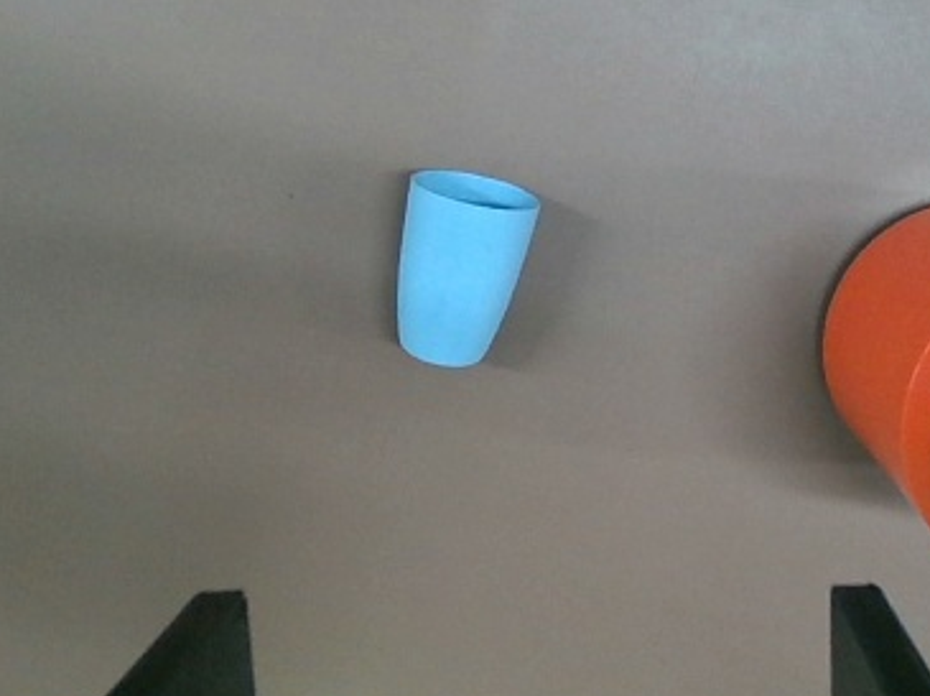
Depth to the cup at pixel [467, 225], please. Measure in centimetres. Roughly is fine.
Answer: ~57 cm.
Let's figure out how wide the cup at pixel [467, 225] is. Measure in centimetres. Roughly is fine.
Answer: ~7 cm.
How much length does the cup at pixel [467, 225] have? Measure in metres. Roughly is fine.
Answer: ~0.12 m.
